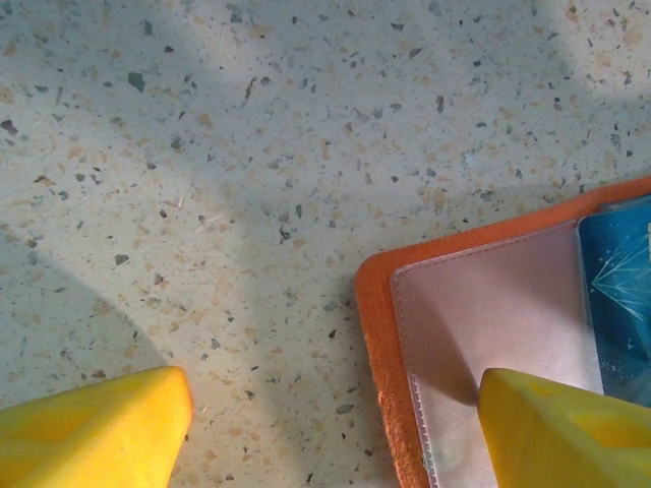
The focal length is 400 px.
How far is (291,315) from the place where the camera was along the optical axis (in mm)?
97

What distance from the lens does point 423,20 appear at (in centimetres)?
10.0

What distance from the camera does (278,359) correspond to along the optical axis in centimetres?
9.7

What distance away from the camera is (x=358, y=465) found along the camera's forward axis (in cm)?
10.3

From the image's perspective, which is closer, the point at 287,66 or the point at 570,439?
the point at 570,439

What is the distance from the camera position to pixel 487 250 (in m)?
0.10

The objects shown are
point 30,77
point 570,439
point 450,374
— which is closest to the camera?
point 570,439

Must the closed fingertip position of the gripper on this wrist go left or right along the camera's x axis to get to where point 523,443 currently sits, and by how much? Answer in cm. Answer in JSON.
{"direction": "right", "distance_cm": 3.6}

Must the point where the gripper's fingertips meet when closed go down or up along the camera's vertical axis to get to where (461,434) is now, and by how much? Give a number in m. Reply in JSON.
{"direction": "down", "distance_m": 0.017}

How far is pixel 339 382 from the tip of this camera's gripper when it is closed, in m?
0.008

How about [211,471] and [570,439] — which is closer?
[570,439]

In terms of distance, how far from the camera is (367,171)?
9.9 cm

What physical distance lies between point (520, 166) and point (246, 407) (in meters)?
0.10

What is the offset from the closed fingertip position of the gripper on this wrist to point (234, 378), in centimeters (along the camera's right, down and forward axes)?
(-2.3, -0.1, 0.3)

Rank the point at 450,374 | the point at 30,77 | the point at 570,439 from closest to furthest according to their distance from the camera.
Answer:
the point at 570,439, the point at 30,77, the point at 450,374

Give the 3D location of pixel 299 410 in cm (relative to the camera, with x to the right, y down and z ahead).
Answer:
(-0.7, 4.2, 9.9)

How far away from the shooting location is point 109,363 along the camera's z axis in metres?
0.09

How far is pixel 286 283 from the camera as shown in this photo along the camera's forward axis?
3.81 inches

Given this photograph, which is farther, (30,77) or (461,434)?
(461,434)

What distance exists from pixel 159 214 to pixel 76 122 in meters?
0.03

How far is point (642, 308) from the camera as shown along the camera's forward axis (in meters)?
0.11

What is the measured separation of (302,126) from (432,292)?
2.08 inches

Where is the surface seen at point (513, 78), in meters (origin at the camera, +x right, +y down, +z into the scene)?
(0.051, -0.044, 0.106)

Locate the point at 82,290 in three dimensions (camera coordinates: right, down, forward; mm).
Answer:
(-54, 10, 88)

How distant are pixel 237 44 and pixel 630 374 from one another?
134mm

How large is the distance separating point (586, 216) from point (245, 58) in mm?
98
